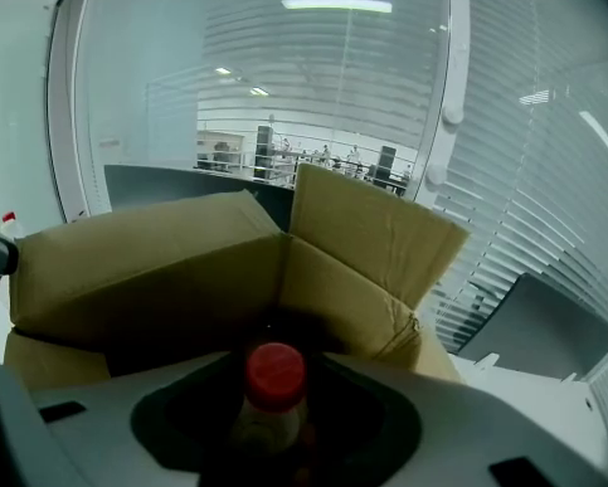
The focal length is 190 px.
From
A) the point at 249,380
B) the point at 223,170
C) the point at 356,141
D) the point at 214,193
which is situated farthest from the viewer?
the point at 223,170

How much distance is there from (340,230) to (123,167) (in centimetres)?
61.5

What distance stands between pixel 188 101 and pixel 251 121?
7.67 inches

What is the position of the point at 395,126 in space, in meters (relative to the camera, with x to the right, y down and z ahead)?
(0.157, -0.194, 0.284)

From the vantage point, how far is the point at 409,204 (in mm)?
149

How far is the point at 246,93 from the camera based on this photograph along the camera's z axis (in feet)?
1.047

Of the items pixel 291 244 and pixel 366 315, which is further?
pixel 291 244

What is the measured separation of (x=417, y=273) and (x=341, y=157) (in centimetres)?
25.0

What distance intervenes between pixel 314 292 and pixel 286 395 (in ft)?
0.549

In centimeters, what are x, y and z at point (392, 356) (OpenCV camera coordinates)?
(9.5, 11.5, 17.3)

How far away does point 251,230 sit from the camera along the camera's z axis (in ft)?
0.762

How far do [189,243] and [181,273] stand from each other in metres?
0.034

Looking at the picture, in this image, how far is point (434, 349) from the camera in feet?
0.450

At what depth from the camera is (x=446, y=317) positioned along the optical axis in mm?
361

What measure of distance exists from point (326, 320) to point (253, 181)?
25.6 centimetres

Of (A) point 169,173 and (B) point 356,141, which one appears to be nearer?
(B) point 356,141

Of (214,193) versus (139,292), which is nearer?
(139,292)

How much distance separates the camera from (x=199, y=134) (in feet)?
1.254

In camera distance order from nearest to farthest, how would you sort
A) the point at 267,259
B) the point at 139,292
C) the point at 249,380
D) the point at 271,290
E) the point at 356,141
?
the point at 249,380 < the point at 139,292 < the point at 267,259 < the point at 271,290 < the point at 356,141

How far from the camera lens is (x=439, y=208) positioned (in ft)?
0.918

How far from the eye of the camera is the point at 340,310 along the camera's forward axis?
22.3 cm

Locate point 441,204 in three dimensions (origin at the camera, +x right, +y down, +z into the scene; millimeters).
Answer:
(221, -64, 277)

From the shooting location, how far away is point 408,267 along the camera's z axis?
6.43 inches
